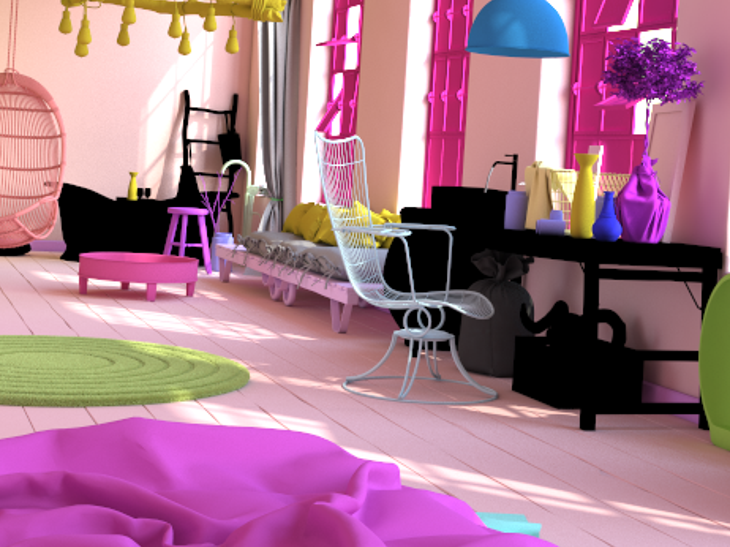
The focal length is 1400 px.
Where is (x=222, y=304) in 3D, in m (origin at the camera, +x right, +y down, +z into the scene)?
(-1.04, 0.22, 10.31)

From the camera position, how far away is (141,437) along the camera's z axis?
10.0 ft

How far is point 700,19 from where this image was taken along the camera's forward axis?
256 inches

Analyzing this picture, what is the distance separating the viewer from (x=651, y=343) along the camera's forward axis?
22.5 ft

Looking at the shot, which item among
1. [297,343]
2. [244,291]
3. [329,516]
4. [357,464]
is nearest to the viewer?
[329,516]

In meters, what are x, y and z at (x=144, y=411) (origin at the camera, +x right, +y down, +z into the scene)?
(-0.92, 0.57, 5.91)

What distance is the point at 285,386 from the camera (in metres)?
6.78

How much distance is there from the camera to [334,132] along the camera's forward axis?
12.9 meters

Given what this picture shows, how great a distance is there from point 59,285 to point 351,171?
8.94 ft

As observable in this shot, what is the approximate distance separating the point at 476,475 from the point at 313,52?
8198 mm

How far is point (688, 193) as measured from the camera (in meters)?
6.58

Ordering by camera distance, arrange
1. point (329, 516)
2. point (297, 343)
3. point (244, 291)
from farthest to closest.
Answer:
point (244, 291), point (297, 343), point (329, 516)

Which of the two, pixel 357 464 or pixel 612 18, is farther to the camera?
pixel 612 18

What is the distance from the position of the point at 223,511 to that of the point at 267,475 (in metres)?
0.47

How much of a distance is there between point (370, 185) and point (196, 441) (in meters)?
7.93

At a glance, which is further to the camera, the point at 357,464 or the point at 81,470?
the point at 357,464

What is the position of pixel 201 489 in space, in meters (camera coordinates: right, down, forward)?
(-0.35, 0.46, 3.03)

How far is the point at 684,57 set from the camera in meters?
6.22

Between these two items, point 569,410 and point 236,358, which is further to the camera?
point 236,358

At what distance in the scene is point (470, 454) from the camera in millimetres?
5437

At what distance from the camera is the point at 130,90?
14497 mm

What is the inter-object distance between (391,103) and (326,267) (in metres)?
1.76

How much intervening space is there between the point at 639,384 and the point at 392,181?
4.13 meters
